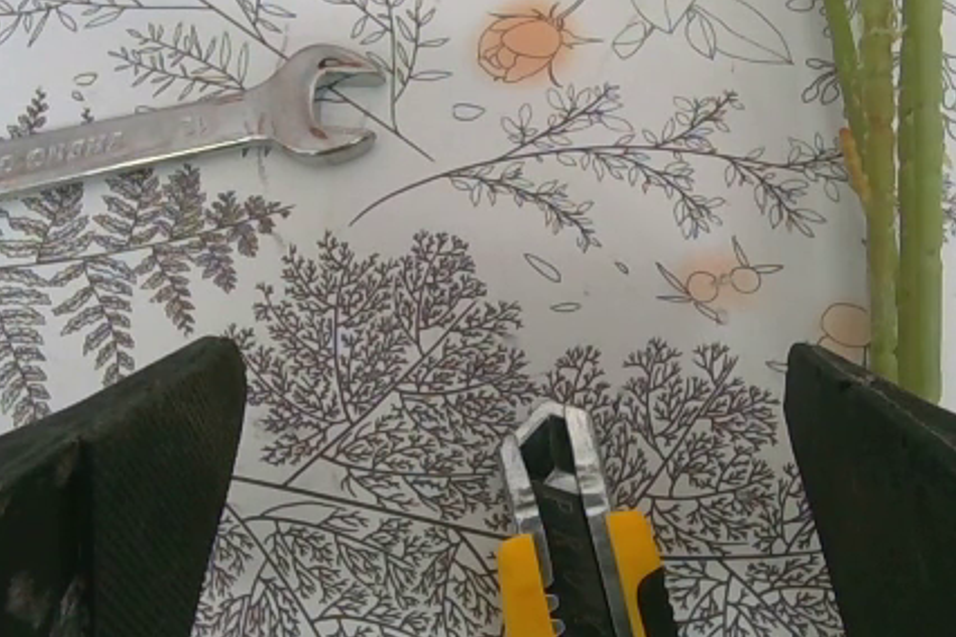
### Horizontally in the image, is the yellow-and-black utility knife at pixel (580, 629) on the left or the right of the silver spanner at pixel (86, 146)?
A. right
B. left
A

### With the yellow-and-black utility knife at pixel (580, 629) as the fixed target, is the silver spanner at pixel (86, 146) moved down or up in the image?
A. up
B. down
B

